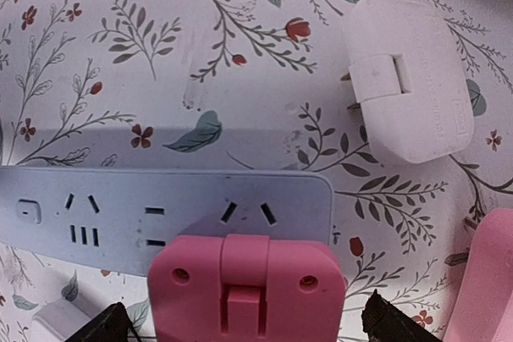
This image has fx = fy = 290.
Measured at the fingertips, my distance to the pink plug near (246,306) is 0.5 in.
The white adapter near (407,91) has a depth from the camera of 3.5 in.
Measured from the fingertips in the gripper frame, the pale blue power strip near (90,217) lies 2.6 in left, 1.0 in up and 1.1 in forward.
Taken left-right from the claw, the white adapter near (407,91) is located 2.2 in right.
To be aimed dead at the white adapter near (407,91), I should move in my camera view up.
